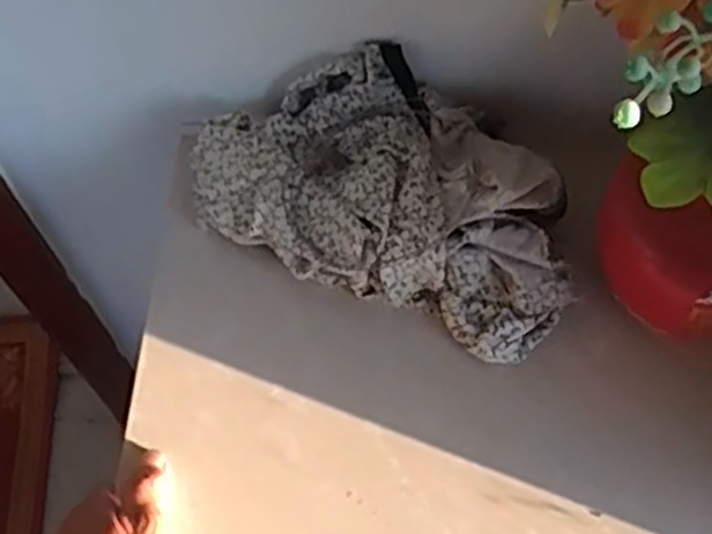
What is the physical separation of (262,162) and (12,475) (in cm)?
82.1

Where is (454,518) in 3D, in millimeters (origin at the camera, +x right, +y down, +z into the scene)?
(56, 143, 492)

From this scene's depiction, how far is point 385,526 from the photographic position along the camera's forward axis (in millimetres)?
494

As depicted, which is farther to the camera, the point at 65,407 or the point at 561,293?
the point at 65,407

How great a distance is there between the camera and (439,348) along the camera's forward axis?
546 mm

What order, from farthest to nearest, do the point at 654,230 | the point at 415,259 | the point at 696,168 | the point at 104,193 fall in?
the point at 104,193 > the point at 415,259 > the point at 654,230 > the point at 696,168

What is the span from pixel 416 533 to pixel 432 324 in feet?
0.425

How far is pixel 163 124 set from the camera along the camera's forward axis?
30.40 inches

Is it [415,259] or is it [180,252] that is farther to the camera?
[180,252]

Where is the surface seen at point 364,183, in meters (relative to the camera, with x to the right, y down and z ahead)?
(0.005, -0.052, 0.540)

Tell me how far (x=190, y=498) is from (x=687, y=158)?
32.8cm

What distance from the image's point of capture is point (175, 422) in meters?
0.527

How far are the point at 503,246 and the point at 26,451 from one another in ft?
3.036

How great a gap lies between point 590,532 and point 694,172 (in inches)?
9.05

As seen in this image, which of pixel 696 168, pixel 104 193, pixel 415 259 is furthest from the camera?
pixel 104 193

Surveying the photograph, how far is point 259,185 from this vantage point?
1.844 ft

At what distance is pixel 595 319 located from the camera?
1.776 ft

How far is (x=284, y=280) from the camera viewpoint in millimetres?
571

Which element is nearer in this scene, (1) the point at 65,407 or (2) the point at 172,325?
(2) the point at 172,325

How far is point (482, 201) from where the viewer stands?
511 mm

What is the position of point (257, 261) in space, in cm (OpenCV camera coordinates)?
(-6.5, -0.3, 57.5)

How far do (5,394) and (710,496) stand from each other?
1.031 m

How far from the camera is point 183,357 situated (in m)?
0.546
